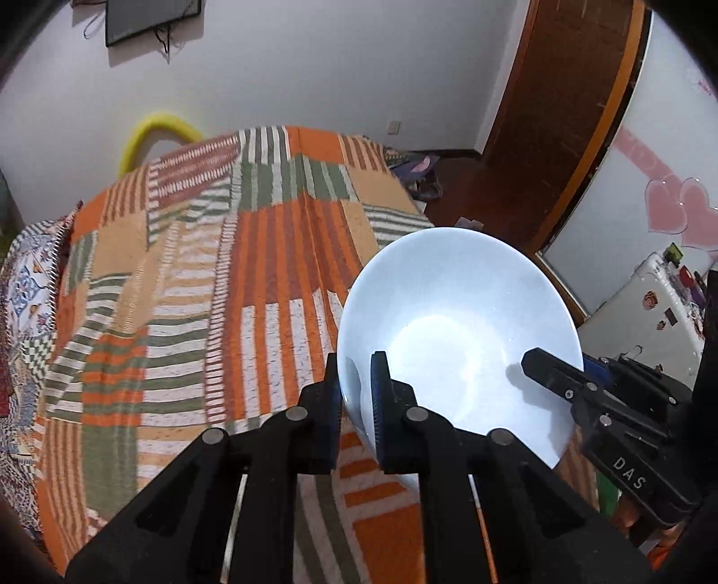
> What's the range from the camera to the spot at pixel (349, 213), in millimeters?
382 mm
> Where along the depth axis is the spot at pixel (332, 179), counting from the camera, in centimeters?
42.6 cm
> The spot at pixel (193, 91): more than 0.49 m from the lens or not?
yes
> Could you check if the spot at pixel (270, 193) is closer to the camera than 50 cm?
yes
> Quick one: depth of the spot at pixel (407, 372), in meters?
0.151 m
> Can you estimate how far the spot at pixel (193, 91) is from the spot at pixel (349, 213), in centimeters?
104.0 cm
